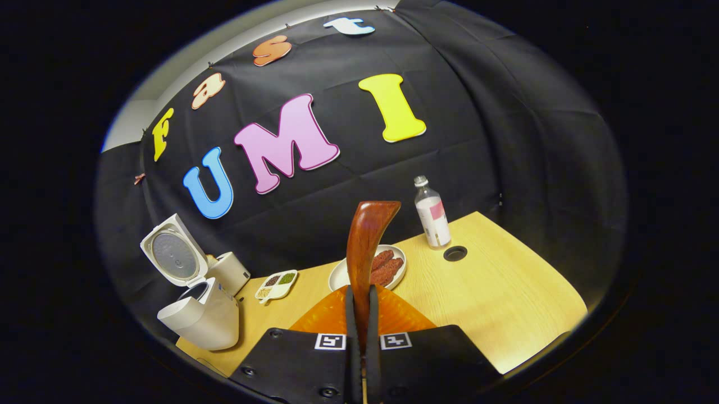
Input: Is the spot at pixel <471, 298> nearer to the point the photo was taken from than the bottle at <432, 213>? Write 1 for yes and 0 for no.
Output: 1
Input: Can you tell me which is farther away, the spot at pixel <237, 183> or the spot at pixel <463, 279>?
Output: The spot at pixel <237, 183>
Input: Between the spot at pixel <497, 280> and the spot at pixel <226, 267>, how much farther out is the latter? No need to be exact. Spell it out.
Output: Thirty-two centimetres
